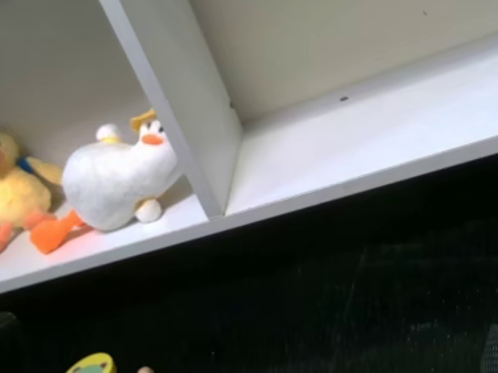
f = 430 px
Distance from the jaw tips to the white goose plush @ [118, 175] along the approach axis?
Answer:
23.9 cm
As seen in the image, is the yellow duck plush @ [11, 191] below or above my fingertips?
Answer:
Above
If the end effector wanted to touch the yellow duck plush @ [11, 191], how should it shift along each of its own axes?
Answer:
Left by 23.4 cm / down by 13.4 cm / forward by 32.2 cm
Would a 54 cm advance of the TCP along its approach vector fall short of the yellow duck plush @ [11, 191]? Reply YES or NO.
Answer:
NO
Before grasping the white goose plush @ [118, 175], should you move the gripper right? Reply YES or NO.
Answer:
NO
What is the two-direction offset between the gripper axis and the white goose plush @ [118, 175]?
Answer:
Left by 9.3 cm / down by 7.4 cm
